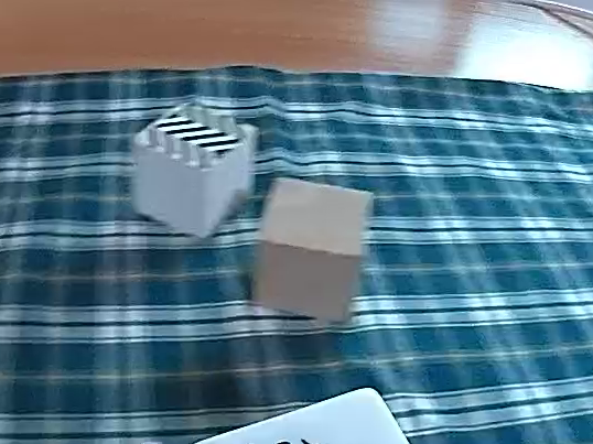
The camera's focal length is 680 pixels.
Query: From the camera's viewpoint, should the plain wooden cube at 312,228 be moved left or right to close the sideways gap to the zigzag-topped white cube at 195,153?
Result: left
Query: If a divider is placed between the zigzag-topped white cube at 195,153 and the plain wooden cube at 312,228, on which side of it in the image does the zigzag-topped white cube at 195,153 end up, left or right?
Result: left
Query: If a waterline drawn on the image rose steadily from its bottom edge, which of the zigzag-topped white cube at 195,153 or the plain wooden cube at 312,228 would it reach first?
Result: the plain wooden cube
